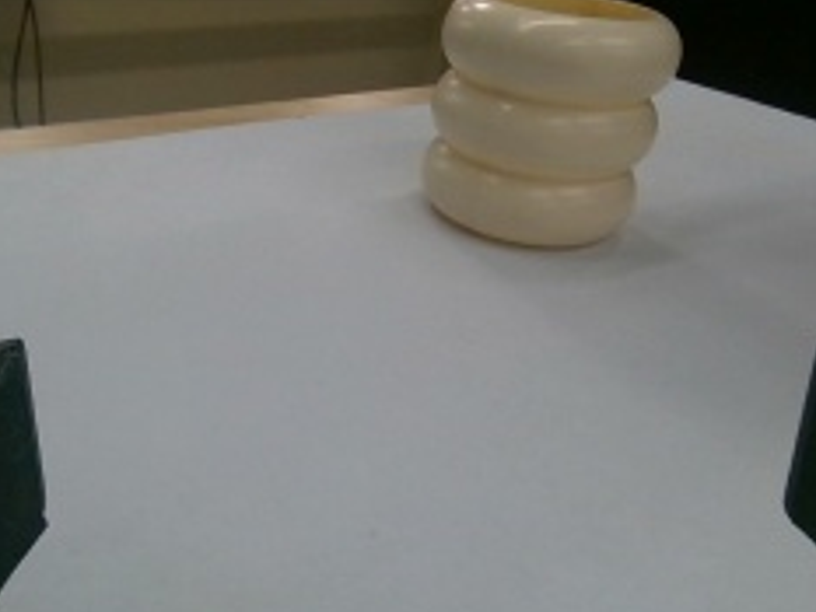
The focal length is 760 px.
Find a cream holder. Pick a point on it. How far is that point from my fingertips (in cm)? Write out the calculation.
Where the fingertips would meet: pixel (401, 367), depth ~ 11.2 cm
Cream holder: pixel (551, 120), depth ~ 31.9 cm
Ahead = object depth - fingertip depth = 31.9 - 11.2 = 20.7 cm
Right of the fingertips ~ 8.2 cm
Down from the fingertips ~ -10.0 cm
Total distance = sqrt(ahead**2 + right**2 + down**2) = sqrt(20.7**2 + 8.2**2 + (-10.0)**2) = 24.4 cm
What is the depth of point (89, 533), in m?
0.192
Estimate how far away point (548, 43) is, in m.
0.305
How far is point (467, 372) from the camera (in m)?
0.266
